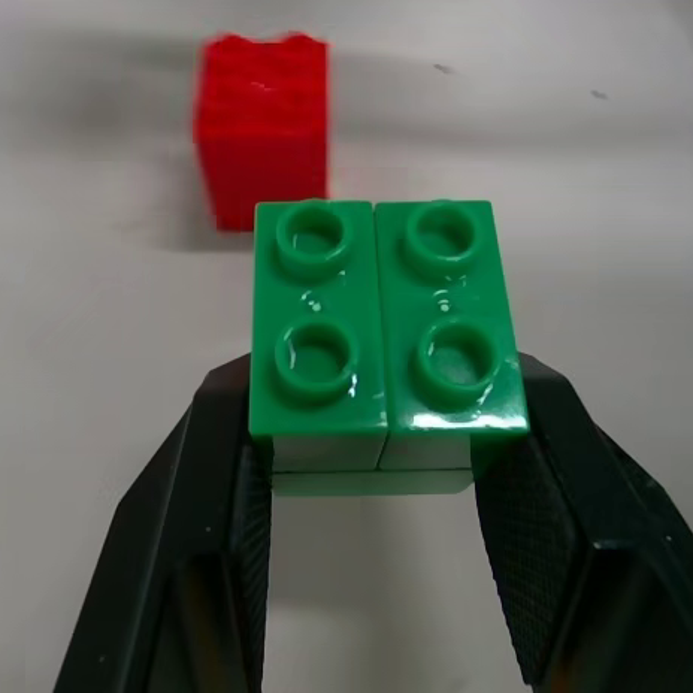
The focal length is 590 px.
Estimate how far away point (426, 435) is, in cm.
7.0
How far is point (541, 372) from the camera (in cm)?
8.0
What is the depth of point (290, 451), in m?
0.075
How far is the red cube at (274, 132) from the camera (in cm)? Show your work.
Actual span ≈ 2.8 cm
Opposite edges: (194, 132), (326, 132)
Span in the image = 326 - 194 = 132 px
Depth = focal length · actual span / span in the image = 590 · 2.8 / 132 = 12.5 cm
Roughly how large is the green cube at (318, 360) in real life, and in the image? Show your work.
Actual span ≈ 3.7 cm
Opposite edges: (318, 200), (318, 471)
Span in the image = 471 - 200 = 271 px
